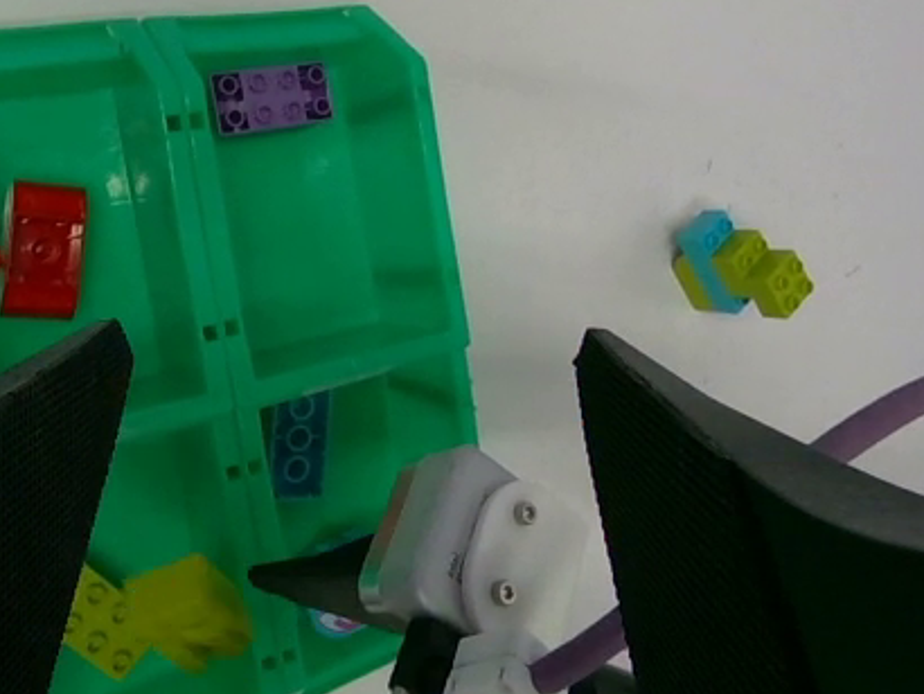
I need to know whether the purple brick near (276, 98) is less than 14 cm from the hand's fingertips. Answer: No
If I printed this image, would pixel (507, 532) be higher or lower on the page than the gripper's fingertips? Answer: Lower
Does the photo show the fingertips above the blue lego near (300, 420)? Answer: Yes
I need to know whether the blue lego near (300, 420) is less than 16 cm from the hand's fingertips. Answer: No
